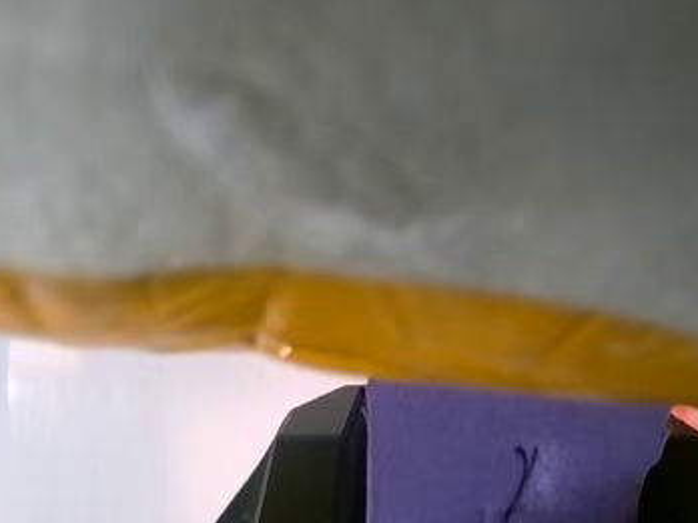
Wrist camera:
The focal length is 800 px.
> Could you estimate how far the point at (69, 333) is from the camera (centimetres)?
The estimated depth of the point at (69, 333) from the camera is 6.5 centimeters.
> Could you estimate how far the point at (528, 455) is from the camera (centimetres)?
The z-distance from the camera to the point at (528, 455) is 6.7 centimeters.
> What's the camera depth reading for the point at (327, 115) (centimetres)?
The camera sees the point at (327, 115) at a depth of 5.0 centimeters.
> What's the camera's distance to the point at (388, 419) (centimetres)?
Looking through the camera, the point at (388, 419) is about 6.8 centimeters away.
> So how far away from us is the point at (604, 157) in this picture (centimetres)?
Relative to the camera, the point at (604, 157) sits at a depth of 4.8 centimeters.
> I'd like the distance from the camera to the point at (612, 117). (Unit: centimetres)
Seen from the camera, the point at (612, 117) lies at a depth of 4.6 centimeters.
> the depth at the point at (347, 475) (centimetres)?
The depth of the point at (347, 475) is 7.0 centimeters.
